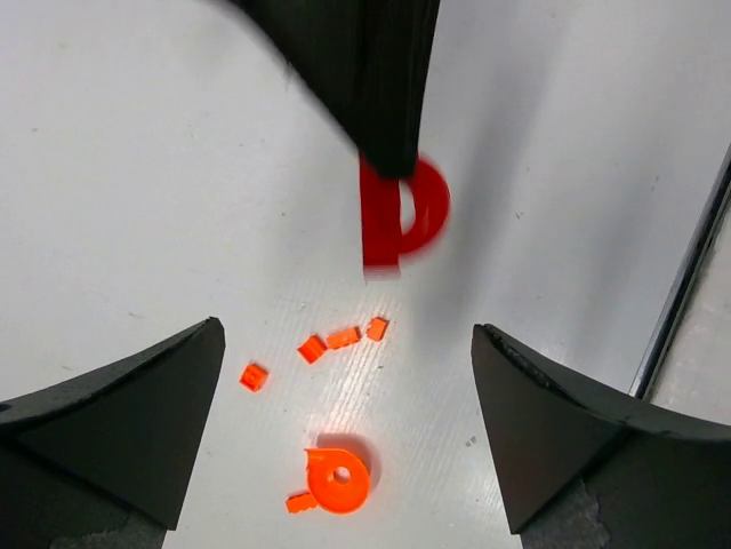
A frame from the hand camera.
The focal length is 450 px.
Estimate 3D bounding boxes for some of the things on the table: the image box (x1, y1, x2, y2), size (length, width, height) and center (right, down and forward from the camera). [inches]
- orange plastic ring: [306, 448, 370, 515], [1.8, 1.8, 0.7], [-0.7, 6.0, 13.1] in

